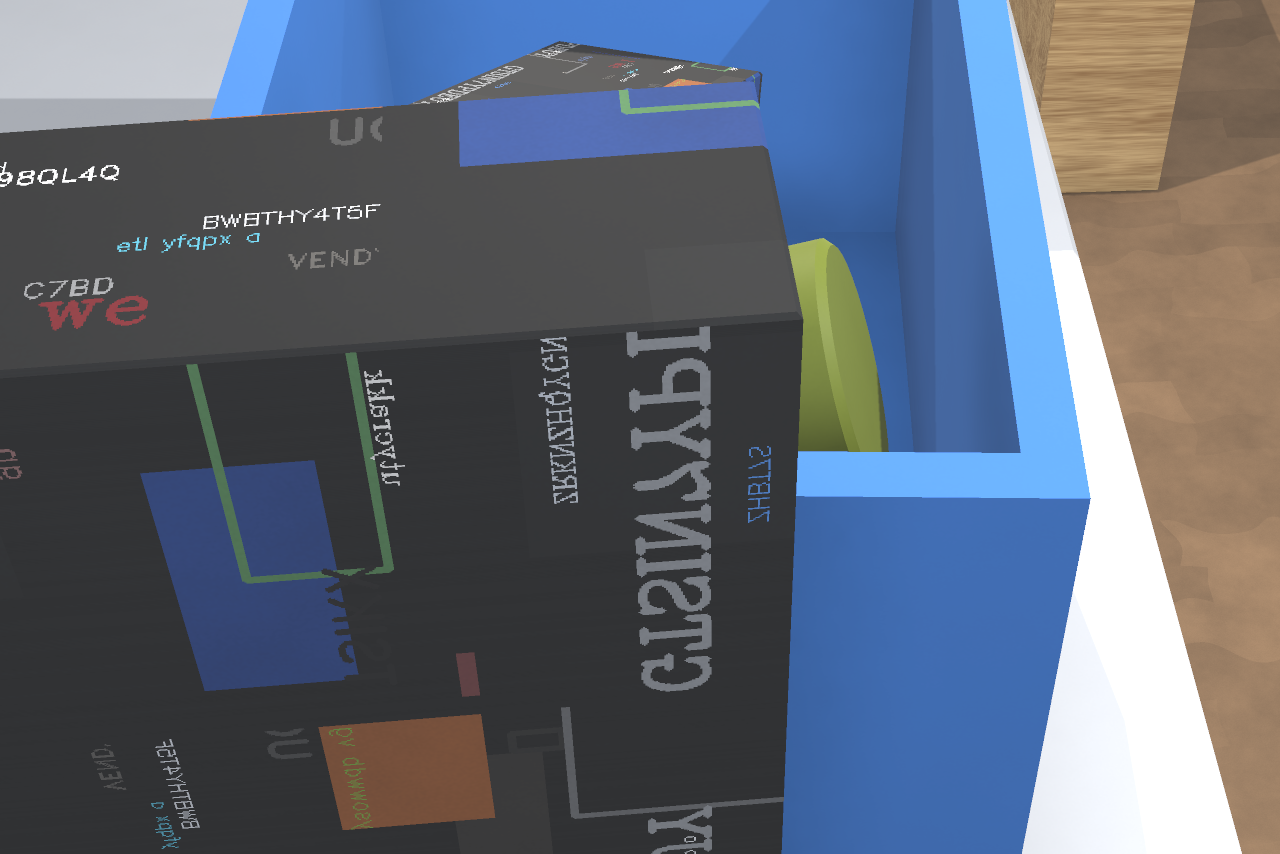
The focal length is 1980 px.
(1) How far from the camera would you say the surface at 886,382 is? Report lengths in mm.
Solution: roughly 656 millimeters
(2) Depth check: which is nearer the camera, the surface at 915,149 or the surface at 599,808?
Solution: the surface at 599,808
(3) What's the z-distance of the surface at 501,683 from the camera? Report lengths in mm.
Solution: roughly 319 millimeters
(4) please estimate depth for the surface at 618,701
Report lengths in mm.
Solution: roughly 324 millimeters
